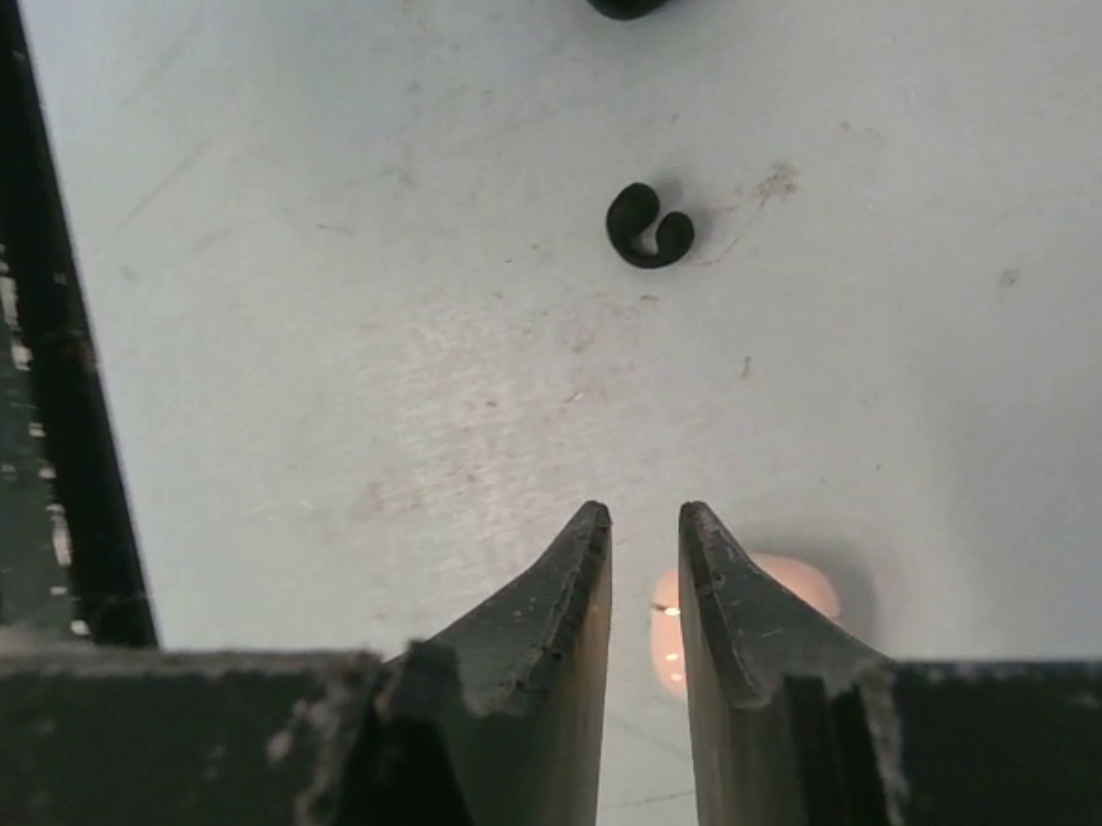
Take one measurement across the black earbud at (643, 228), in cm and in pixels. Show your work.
Physical size: about 2.6 cm
Opposite edges: (612, 205), (682, 257)
Size in pixels = sqrt((682 - 612)^2 + (257 - 205)^2) = 87 px
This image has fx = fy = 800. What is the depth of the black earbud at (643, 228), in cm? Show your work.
Depth = focal length * physical size / size in pixels = 800 * 2.6 / 87 = 23.9 cm
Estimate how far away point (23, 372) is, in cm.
31.7
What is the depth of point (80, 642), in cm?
31.1
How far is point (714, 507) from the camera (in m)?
0.244
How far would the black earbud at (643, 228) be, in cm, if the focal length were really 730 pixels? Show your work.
Depth = focal length * physical size / size in pixels = 730 * 2.6 / 87 = 21.8 cm
